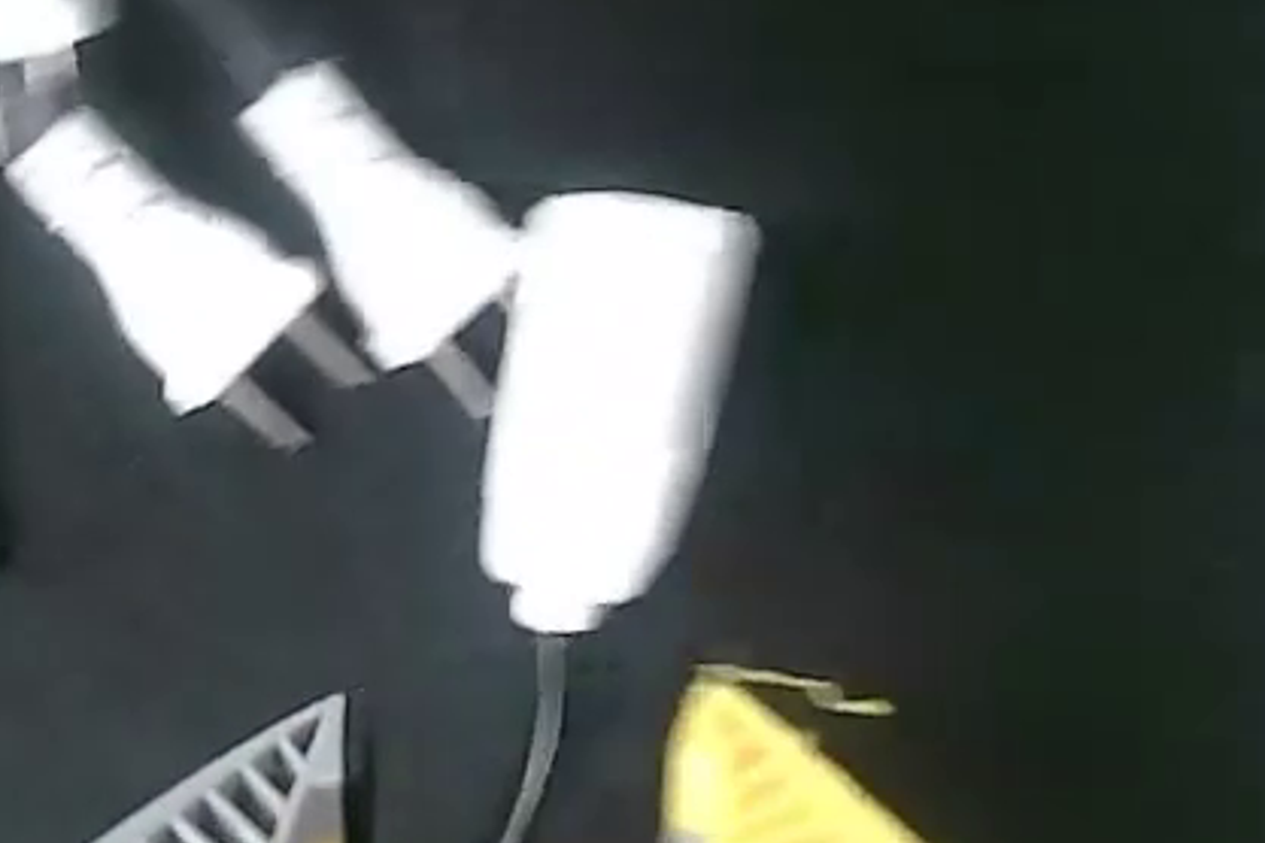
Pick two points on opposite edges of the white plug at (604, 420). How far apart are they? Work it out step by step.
Physical size ~ 6.0 cm
Opposite edges: (562, 630), (649, 199)
Size in pixels = sqrt((649 - 562)**2 + (630 - 199)**2) = 440 px
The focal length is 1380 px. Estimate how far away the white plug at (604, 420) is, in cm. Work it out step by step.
Depth = focal length * physical size / size in pixels = 1380 * 6.0 / 440 = 18.8 cm
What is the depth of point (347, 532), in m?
0.20
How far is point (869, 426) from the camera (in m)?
0.20
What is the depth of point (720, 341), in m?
0.20
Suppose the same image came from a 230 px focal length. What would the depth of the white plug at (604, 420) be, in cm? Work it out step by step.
Depth = focal length * physical size / size in pixels = 230 * 6.0 / 440 = 3.1 cm
